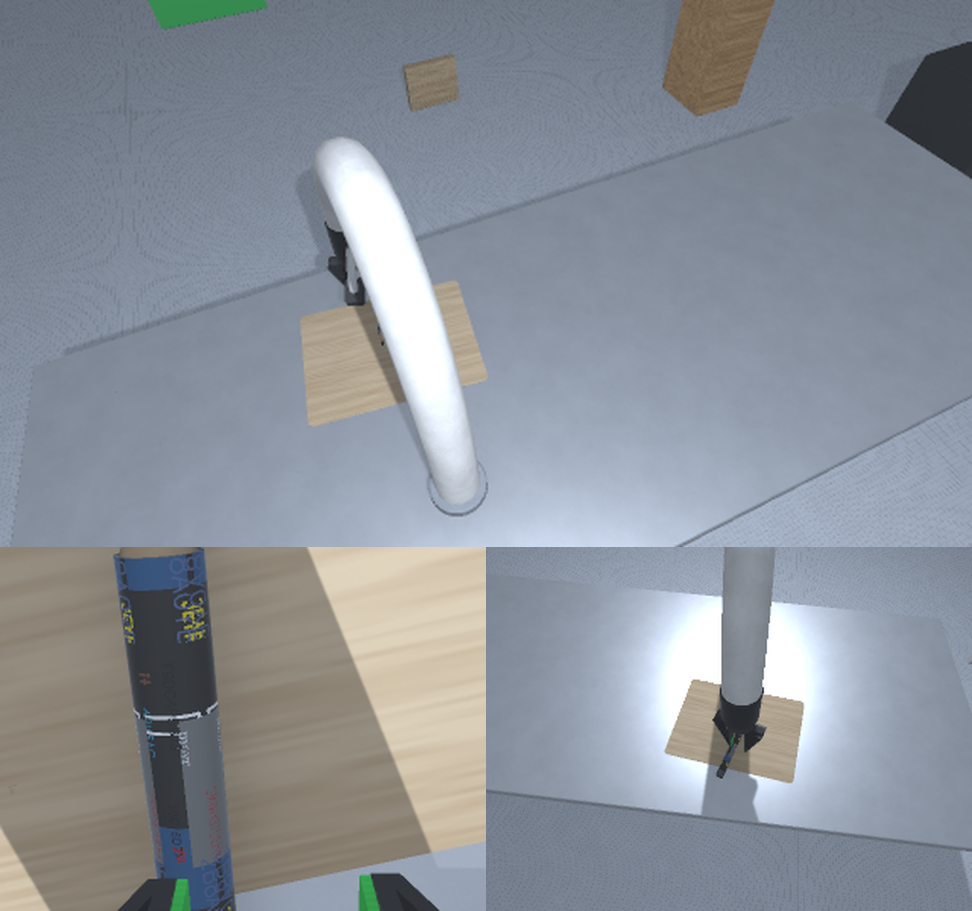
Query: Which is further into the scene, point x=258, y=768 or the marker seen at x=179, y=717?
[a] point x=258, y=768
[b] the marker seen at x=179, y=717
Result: [a] point x=258, y=768
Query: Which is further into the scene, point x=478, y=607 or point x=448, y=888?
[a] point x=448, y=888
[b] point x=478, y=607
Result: [a] point x=448, y=888
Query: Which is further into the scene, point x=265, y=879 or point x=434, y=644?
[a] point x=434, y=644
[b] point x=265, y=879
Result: [b] point x=265, y=879
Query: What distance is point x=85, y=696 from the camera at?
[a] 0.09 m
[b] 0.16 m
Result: [b] 0.16 m
